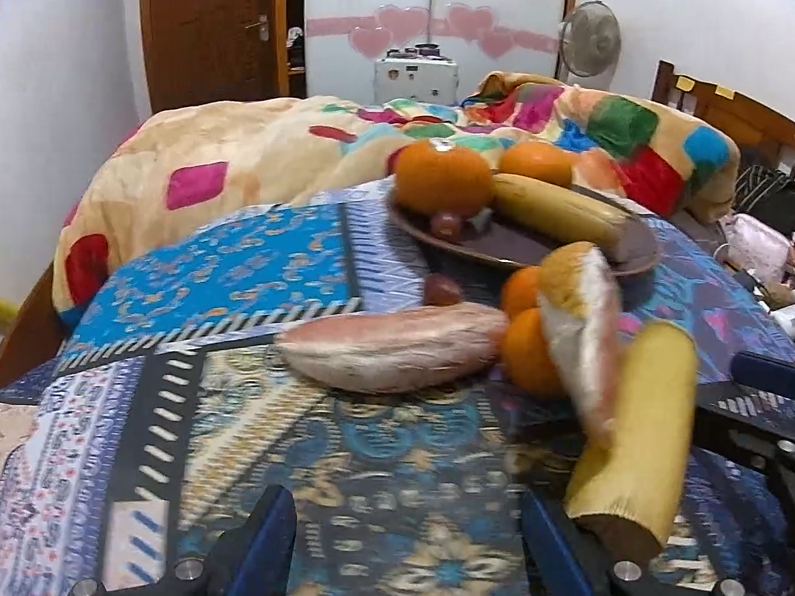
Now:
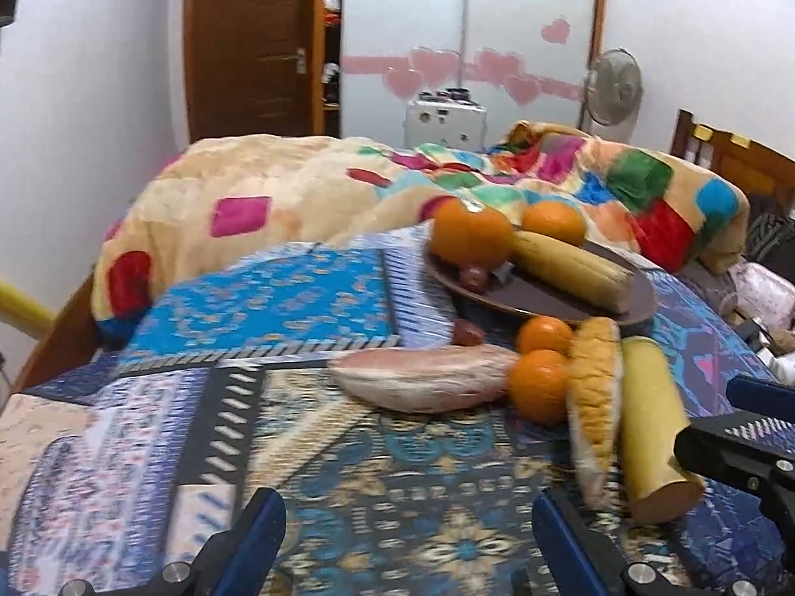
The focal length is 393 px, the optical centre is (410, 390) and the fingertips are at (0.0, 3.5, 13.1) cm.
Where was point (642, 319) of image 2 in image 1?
[643, 269]
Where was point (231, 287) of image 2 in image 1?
[176, 260]
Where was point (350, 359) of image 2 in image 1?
[300, 331]
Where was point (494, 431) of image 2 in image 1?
[478, 411]
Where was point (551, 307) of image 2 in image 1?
[539, 256]
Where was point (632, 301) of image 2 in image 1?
[631, 248]
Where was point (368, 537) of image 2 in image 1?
[325, 562]
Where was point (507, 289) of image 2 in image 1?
[486, 239]
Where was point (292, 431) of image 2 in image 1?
[233, 427]
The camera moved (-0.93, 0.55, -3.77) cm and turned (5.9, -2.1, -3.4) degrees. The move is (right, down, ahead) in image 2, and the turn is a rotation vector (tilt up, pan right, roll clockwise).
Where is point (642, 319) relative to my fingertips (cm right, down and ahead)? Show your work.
Match in image 1: (643, 269)
Lens distortion: too large to triangulate
Depth by eye ≈ 22.7 cm
Right of the camera ≈ 15.6 cm
Down from the camera ≈ -4.7 cm
Offset = (right, down, depth) - fingertips = (15.6, -4.7, 22.7) - (0.0, 3.5, 13.1) = (15.6, -8.2, 9.6) cm
Between the fingers? no
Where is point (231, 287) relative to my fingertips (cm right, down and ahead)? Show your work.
Match in image 1: (176, 260)
Lens distortion: too large to triangulate
Depth by eye ≈ 28.4 cm
Right of the camera ≈ -14.3 cm
Down from the camera ≈ -8.3 cm
Offset = (right, down, depth) - fingertips = (-14.3, -8.3, 28.4) - (0.0, 3.5, 13.1) = (-14.3, -11.8, 15.3) cm
Between the fingers? no
